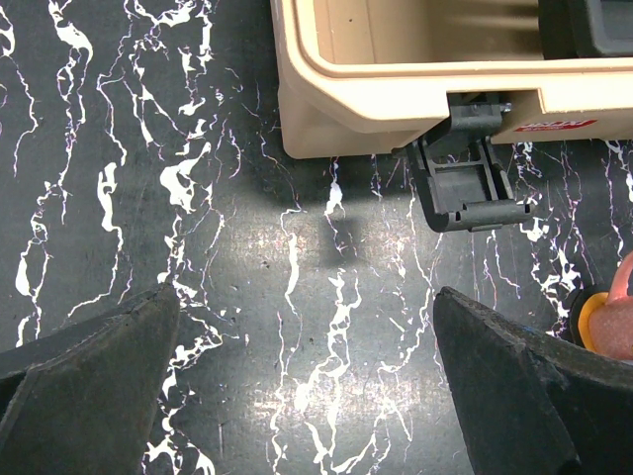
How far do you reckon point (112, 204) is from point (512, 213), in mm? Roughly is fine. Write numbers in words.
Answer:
two hundred seventy-six millimetres
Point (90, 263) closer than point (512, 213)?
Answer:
nope
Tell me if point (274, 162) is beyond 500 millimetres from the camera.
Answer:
nope
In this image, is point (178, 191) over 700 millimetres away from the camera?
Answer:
nope
